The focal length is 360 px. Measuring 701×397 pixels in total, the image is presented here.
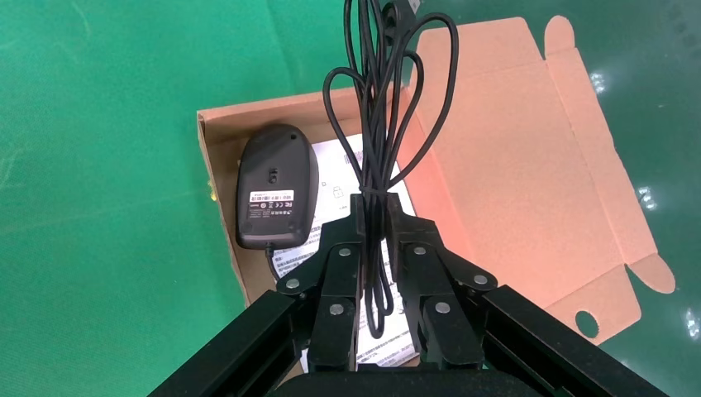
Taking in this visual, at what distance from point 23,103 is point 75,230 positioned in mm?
105

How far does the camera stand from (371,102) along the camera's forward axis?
0.482 feet

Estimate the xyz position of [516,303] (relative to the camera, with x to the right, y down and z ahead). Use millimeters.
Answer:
(42, 26, 92)

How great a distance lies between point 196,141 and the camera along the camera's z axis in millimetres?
310

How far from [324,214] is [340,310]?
0.794ft

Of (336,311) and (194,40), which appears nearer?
(336,311)

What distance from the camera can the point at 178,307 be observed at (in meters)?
0.275

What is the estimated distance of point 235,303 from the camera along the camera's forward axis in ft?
0.955

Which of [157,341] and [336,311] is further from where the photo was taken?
[157,341]

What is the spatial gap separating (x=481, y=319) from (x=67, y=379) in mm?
282

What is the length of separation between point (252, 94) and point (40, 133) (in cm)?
16.4

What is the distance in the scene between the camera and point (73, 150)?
0.899 feet

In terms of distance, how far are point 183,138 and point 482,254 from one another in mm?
269

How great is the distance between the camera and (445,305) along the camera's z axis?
8.9 cm

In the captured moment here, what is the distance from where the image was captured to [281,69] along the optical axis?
357mm

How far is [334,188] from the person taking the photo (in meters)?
0.340

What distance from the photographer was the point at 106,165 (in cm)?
28.0

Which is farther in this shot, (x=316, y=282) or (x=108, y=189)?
(x=108, y=189)

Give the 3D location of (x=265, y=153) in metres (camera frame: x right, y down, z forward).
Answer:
(-0.068, -0.039, 0.283)

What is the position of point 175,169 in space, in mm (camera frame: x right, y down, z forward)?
(-147, -27, 298)

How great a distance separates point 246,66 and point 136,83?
0.315 ft
